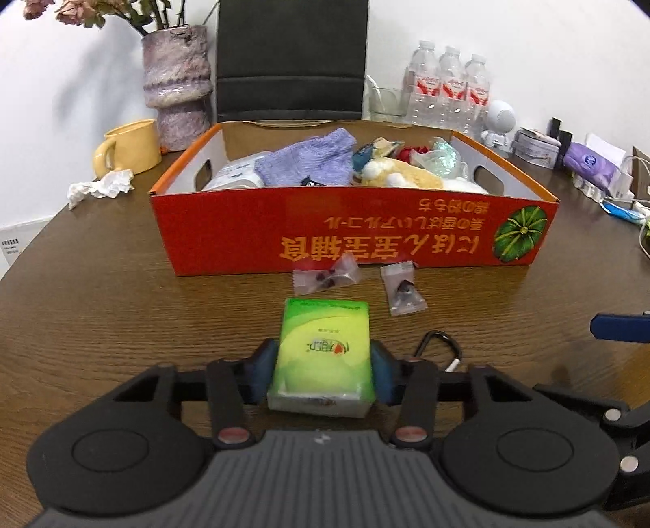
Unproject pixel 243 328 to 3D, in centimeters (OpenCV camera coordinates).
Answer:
(-5.1, 3.6, 18.5)

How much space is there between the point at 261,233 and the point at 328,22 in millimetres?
426

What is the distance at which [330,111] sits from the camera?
18.73 inches

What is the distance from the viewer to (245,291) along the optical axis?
21.1 cm

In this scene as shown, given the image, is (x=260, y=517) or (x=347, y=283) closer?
(x=260, y=517)

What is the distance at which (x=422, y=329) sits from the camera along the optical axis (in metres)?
0.188

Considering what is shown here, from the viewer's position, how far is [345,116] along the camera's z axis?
1.588ft

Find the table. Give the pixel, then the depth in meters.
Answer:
(102, 325), 0.178 meters

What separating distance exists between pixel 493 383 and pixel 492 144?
69.7 cm

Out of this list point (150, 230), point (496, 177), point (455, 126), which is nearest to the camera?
point (150, 230)

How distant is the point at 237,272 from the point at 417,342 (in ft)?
0.451

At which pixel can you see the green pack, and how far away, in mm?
(323,353), 143 mm

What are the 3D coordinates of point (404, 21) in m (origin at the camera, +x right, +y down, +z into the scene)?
(0.167, -0.520, 0.452)

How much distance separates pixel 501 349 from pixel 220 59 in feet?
1.796

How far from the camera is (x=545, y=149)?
1.851ft

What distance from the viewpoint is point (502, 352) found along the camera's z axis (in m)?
0.173

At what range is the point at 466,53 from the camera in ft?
1.616

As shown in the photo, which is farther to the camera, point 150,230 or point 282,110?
point 282,110

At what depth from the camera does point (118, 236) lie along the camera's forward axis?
0.267 meters
